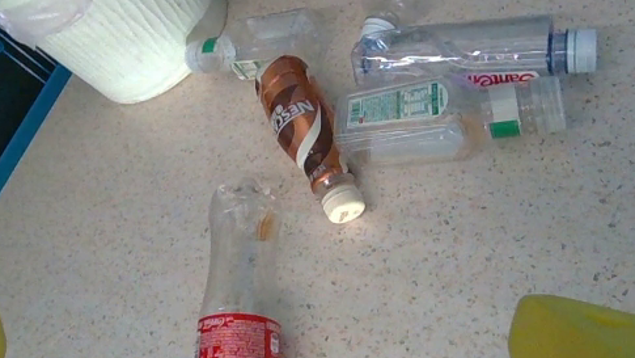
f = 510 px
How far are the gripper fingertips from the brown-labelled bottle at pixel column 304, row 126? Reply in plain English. The gap is 350 mm.
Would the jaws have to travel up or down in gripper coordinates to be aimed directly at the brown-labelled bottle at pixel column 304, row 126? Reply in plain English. For pointing at the brown-labelled bottle at pixel column 304, row 126, the required vertical shift in the end effector's frame is down.
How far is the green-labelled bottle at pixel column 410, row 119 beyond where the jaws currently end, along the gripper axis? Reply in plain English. Approximately 277 mm.
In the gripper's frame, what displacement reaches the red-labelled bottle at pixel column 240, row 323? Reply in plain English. The fingertips will meet the red-labelled bottle at pixel column 240, row 323 after a gripper-frame move of 7 mm left, 207 mm down and 194 mm forward.
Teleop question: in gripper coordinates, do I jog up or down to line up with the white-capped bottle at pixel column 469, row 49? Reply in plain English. To aim directly at the white-capped bottle at pixel column 469, row 49, the end effector must shift, in its own frame, down.
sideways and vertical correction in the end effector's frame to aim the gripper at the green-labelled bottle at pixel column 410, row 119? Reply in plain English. Move the gripper 119 mm right and 89 mm down.
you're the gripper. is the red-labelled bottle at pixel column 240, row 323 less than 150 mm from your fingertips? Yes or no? No.
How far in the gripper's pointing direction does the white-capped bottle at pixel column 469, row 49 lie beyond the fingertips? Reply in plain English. Around 316 mm forward.
